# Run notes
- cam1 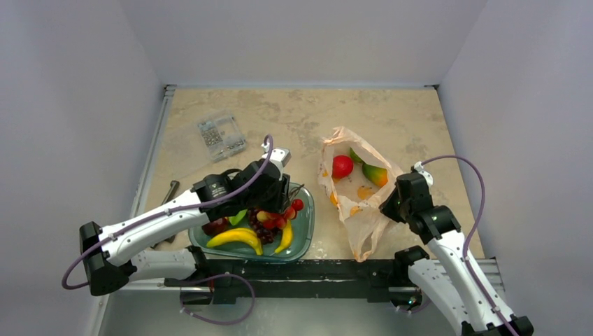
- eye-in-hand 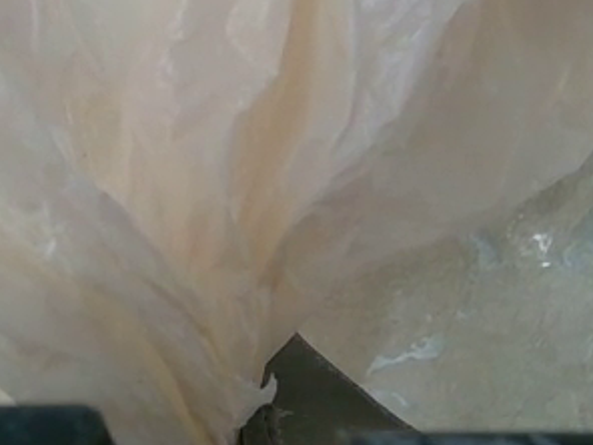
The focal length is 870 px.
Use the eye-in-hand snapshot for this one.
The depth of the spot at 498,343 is 247 millimeters.
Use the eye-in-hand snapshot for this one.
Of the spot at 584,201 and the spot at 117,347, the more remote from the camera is the spot at 584,201.
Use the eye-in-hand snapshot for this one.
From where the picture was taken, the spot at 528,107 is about 208 millimeters away.
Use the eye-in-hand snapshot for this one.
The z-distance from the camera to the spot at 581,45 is 202 millimeters.
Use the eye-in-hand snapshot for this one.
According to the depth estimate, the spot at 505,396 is 251 millimeters from the camera.
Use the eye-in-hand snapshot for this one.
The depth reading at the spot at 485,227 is 236 millimeters.
